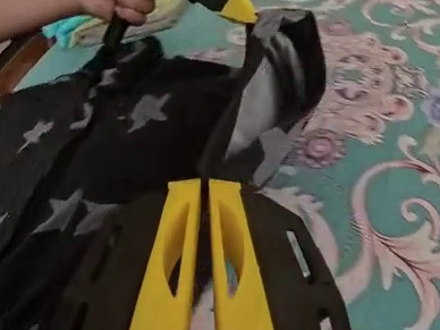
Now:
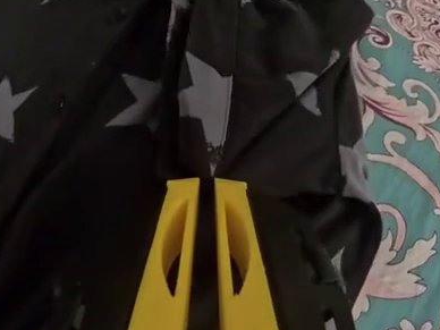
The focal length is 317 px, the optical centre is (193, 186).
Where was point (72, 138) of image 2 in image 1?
[17, 243]
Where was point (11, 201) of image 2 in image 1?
out of view
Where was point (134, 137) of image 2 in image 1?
[48, 239]
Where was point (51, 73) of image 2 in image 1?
[14, 203]
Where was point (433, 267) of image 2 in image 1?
hidden
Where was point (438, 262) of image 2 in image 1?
hidden
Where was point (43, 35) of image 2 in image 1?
[14, 177]
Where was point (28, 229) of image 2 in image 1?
out of view
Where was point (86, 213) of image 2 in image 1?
[19, 287]
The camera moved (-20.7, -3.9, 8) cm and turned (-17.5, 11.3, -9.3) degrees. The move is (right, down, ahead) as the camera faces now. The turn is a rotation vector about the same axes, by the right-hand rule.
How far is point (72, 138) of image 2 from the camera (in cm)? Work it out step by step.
Same point in image 1: (17, 243)
Lens distortion: too large to triangulate
Depth by eye ≈ 25.0 cm
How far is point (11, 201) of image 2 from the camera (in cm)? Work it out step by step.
Same point in image 1: out of view, so can't triangulate
Depth by eye ≈ 22.9 cm
